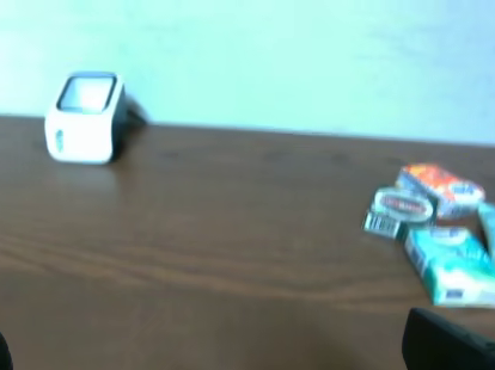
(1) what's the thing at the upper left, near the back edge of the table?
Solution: a small white device with a dark-framed window
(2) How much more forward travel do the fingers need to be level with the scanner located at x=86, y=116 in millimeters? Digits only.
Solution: 414
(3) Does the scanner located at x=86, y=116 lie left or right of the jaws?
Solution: left
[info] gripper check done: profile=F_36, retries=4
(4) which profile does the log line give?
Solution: the log line gives the profile as F_36.
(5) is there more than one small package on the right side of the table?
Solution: yes, there are a few small packages grouped together there.
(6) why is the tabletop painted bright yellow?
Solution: it isn't yellow, the tabletop is dark brown.
